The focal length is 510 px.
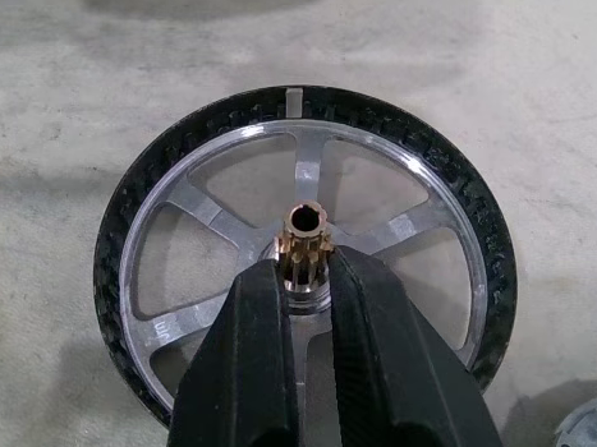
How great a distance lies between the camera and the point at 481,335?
0.124m

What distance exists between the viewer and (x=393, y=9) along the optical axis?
184mm

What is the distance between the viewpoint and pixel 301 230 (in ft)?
0.344

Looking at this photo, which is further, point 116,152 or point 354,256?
point 116,152

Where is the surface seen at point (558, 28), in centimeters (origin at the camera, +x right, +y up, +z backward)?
(9.2, 7.0, -18.9)

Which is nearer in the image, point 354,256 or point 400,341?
point 400,341

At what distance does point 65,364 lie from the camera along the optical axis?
0.355 feet

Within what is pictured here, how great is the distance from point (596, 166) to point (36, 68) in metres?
0.173

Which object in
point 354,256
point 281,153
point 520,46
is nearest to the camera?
point 354,256

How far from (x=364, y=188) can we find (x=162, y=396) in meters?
0.075

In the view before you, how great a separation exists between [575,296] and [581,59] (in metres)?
0.092

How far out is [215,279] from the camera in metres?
0.124

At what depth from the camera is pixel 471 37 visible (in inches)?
7.13

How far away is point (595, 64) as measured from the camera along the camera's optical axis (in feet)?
0.599

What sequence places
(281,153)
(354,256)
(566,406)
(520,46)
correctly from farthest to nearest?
(520,46) → (281,153) → (566,406) → (354,256)

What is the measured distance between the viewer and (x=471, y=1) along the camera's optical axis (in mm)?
191

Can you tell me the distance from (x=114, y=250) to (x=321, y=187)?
0.058 m

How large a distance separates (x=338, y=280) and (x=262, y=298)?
0.016 m

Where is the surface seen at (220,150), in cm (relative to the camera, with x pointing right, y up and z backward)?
(-2.1, 2.0, -13.6)

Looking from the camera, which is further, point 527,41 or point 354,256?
point 527,41

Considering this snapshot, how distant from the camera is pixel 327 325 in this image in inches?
4.66

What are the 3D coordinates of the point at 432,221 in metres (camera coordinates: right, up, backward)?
(0.034, 0.000, -0.133)

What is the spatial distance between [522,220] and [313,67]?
0.078 meters
